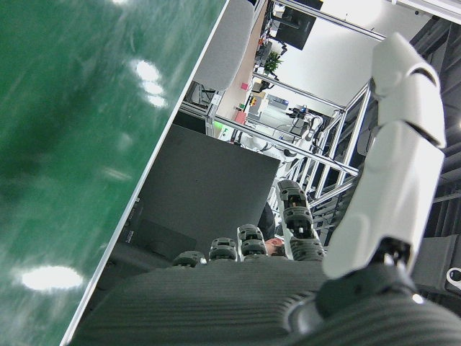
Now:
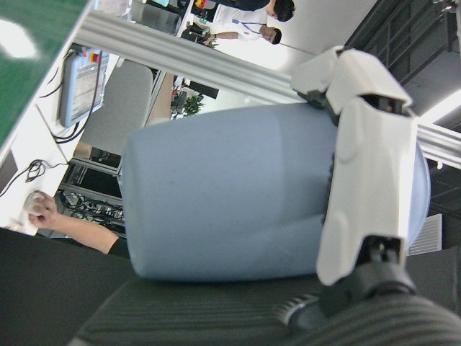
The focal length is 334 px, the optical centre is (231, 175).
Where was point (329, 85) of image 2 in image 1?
moved
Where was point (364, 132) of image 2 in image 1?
moved
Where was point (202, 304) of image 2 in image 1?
on the gripper
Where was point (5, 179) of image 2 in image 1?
hidden
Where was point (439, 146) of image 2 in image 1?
out of view
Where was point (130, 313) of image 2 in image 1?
on the gripper
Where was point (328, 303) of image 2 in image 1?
on the gripper
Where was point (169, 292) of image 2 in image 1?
on the gripper
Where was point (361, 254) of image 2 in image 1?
on the gripper
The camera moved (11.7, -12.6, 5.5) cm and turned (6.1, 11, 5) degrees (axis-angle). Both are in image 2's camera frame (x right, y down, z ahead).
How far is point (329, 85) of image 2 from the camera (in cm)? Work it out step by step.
Match in image 1: it moved, so can't triangulate
Depth by eye ≈ 11.5 cm
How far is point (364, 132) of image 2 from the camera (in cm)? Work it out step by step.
Match in image 1: it moved, so can't triangulate
Depth by eye ≈ 9.3 cm
